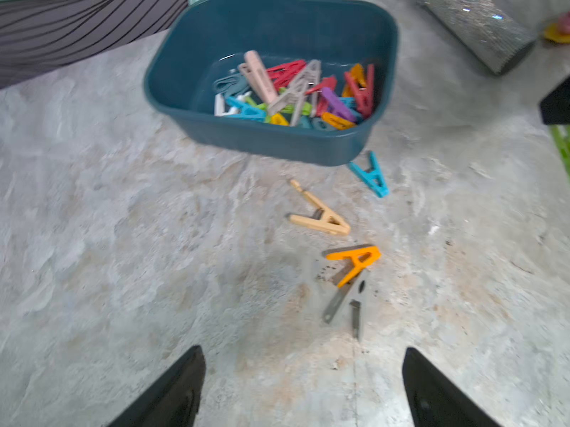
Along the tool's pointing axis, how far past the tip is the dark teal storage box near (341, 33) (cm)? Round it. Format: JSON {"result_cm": 28}
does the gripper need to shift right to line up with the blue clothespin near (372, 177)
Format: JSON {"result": true}
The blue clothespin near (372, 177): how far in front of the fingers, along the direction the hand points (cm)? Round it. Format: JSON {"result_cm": 17}
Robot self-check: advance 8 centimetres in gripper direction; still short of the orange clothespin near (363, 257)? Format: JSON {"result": true}
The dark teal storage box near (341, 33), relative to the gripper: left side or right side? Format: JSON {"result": "right"}
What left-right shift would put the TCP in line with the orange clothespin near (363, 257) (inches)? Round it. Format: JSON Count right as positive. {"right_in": 2}
